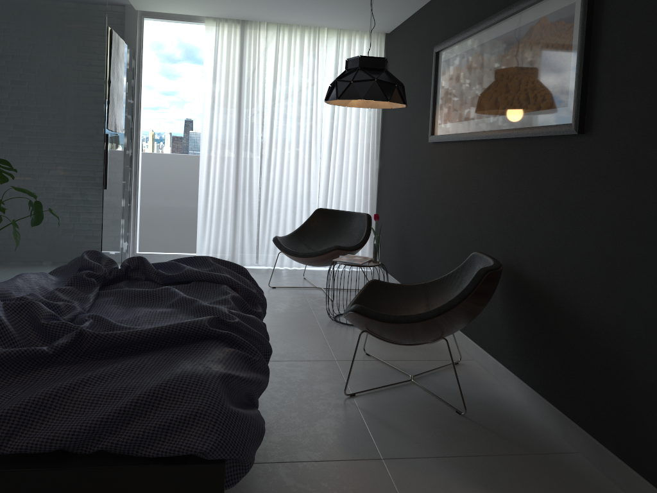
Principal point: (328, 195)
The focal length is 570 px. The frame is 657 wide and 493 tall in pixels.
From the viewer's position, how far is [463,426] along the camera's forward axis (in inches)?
101

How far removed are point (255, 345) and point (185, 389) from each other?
620 mm

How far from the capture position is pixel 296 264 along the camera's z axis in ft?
19.4

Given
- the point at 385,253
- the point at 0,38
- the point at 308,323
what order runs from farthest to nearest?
the point at 385,253 > the point at 0,38 > the point at 308,323

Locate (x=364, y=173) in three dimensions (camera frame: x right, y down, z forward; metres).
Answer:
(0.38, -0.23, 5.98)

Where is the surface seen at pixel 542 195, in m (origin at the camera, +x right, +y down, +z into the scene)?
(1.04, 0.00, 2.76)

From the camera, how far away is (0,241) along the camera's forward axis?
4.39 m

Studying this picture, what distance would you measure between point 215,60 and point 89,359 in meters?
4.22

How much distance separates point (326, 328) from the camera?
390cm

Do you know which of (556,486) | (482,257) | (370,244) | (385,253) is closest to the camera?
(556,486)

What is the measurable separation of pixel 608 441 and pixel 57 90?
424 cm

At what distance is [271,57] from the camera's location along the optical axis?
5730mm

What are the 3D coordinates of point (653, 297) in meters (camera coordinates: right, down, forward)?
(1.15, 0.36, 2.01)

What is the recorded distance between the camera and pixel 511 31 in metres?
3.13

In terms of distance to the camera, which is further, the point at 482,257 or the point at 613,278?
the point at 482,257

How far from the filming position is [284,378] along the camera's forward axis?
2998mm

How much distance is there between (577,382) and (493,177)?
4.14ft

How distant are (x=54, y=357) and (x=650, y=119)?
7.18 ft

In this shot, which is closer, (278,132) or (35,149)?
(35,149)

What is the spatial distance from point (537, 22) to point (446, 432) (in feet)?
6.65

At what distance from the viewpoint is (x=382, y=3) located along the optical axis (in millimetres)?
4724

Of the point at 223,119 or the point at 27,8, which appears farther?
the point at 223,119

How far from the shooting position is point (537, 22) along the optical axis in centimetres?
286
